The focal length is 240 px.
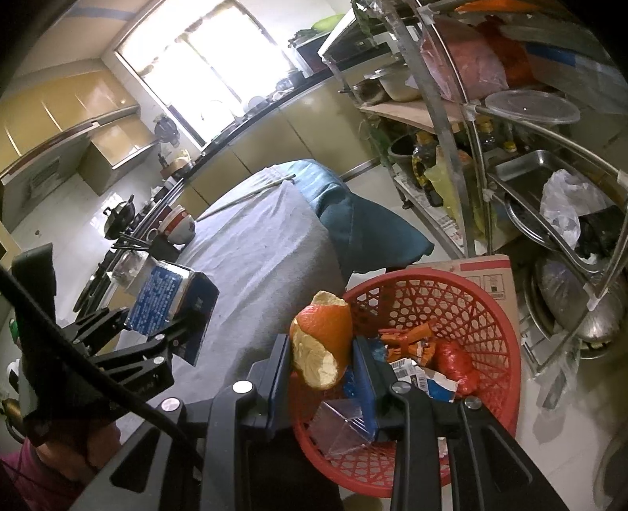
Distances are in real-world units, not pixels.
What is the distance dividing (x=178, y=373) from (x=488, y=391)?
1.345 ft

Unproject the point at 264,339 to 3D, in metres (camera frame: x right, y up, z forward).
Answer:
(-0.054, -0.090, 0.247)

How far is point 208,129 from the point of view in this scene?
193.7 cm

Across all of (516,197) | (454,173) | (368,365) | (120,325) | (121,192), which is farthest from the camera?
(121,192)

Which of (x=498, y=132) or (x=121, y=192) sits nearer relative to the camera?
(x=498, y=132)

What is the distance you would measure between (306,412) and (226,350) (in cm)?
12.0

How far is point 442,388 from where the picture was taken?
20.2cm

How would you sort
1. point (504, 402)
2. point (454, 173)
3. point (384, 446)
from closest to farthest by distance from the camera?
point (504, 402)
point (384, 446)
point (454, 173)

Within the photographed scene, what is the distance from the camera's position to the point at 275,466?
0.20 m

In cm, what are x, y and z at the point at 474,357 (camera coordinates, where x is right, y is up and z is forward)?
(20.0, -12.2, 23.5)

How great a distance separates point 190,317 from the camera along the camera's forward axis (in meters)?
0.17

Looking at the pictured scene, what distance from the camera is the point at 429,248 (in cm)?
48.5

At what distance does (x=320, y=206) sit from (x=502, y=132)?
0.66m

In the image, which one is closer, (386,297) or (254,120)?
(386,297)

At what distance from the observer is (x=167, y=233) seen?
2.229ft

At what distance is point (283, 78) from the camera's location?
1.51 metres

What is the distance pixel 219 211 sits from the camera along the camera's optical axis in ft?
2.47

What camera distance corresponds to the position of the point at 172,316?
0.525 ft

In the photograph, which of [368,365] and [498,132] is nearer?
[368,365]

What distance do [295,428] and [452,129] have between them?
20.77 inches

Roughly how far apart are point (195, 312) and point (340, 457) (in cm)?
19.7

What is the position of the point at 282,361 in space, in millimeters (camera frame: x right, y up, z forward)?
(-13, -43, 92)

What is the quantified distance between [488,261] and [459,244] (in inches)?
12.88
